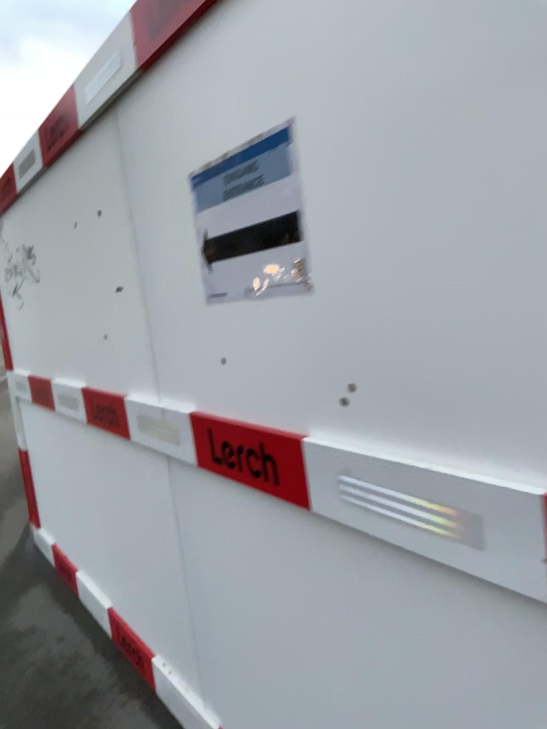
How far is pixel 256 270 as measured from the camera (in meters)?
1.24

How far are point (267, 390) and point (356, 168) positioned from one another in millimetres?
510

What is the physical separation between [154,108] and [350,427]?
3.17 feet

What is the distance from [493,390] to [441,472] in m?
0.15

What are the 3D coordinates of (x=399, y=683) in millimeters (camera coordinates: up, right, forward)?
(-570, 221, 1062)

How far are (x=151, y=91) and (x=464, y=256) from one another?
3.41ft

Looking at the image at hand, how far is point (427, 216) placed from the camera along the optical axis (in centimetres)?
84

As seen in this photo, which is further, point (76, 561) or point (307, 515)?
point (76, 561)

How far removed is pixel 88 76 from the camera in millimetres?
1798

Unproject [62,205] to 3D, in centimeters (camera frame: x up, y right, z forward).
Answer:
(58, -80, 232)

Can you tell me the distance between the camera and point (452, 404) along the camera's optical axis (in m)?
0.86

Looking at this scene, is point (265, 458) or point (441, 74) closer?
point (441, 74)

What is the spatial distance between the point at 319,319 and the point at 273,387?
229 mm

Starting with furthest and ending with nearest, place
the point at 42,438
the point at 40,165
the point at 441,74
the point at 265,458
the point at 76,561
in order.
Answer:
1. the point at 42,438
2. the point at 76,561
3. the point at 40,165
4. the point at 265,458
5. the point at 441,74

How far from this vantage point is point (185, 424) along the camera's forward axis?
165 centimetres

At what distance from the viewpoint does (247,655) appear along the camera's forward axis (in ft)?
5.25

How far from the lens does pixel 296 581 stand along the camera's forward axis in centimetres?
132

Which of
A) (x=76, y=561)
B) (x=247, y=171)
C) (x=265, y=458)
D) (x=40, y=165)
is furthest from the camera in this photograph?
(x=76, y=561)

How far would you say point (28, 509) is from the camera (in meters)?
4.35

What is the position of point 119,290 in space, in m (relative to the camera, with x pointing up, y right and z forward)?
(0.21, -0.48, 1.93)

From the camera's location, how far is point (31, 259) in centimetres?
295

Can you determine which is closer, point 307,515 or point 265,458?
point 307,515

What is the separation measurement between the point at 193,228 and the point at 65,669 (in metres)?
2.01
